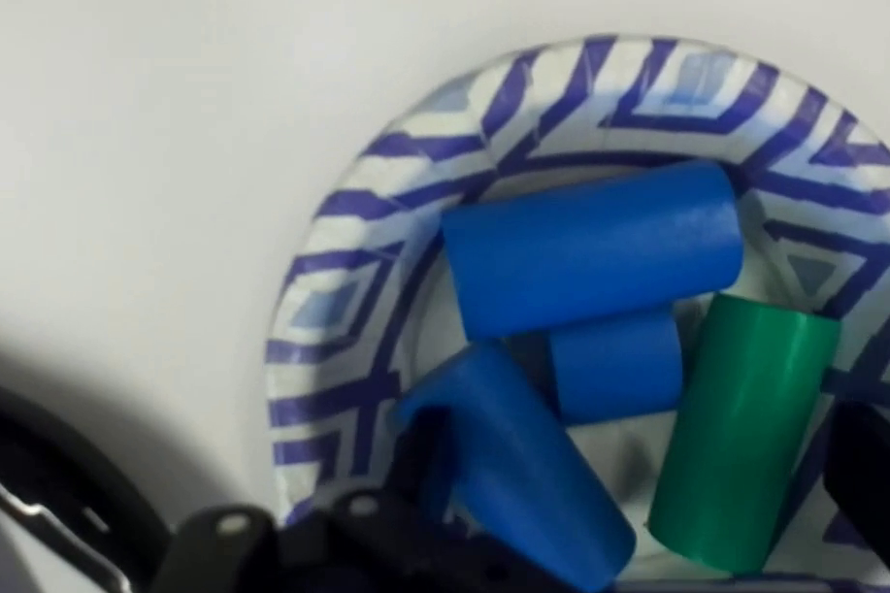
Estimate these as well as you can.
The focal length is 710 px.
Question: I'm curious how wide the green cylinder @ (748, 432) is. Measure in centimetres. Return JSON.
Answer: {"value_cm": 2.9}

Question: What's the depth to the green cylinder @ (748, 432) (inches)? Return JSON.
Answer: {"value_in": 6.3}

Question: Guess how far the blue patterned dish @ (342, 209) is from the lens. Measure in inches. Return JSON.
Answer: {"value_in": 5.6}

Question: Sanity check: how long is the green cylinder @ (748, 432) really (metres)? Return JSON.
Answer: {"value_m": 0.061}

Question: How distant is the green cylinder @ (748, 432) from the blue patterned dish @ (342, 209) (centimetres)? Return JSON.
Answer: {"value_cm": 10.0}

